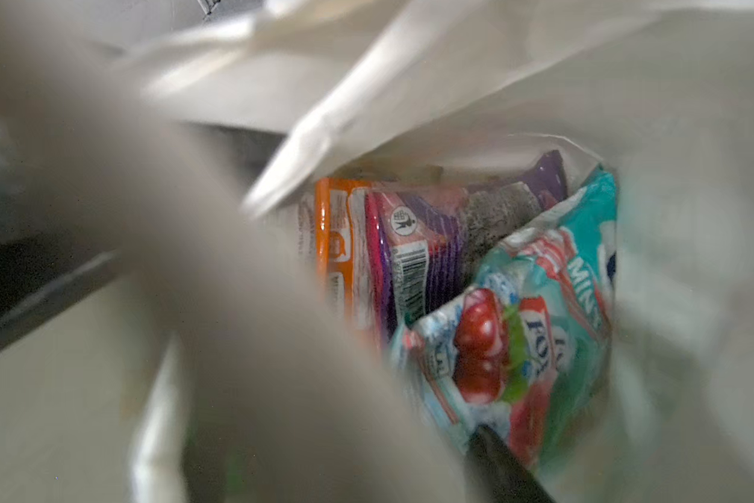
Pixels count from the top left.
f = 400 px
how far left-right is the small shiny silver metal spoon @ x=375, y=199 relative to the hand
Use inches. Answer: can't see any small shiny silver metal spoon
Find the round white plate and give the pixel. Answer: not in the image
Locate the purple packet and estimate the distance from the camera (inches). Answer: x=425, y=235, 6.7 in
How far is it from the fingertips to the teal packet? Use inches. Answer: about 3.3 in
